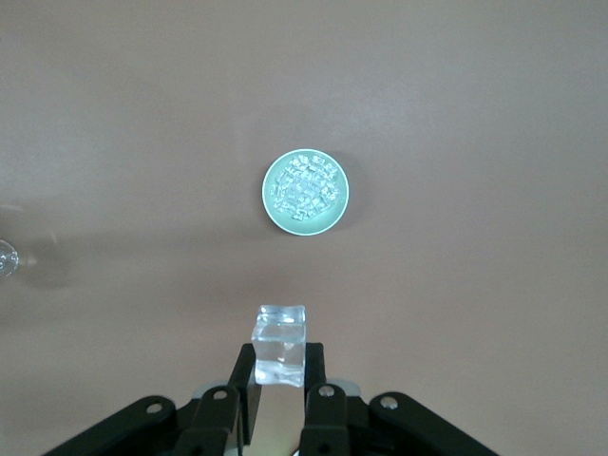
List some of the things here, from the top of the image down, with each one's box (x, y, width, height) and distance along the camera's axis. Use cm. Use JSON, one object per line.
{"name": "mint green bowl", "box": [262, 149, 87, 87], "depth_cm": 59.6}
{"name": "clear glass", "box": [0, 239, 19, 37], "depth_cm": 64.1}
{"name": "clear glass", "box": [252, 306, 54, 82], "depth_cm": 15.7}

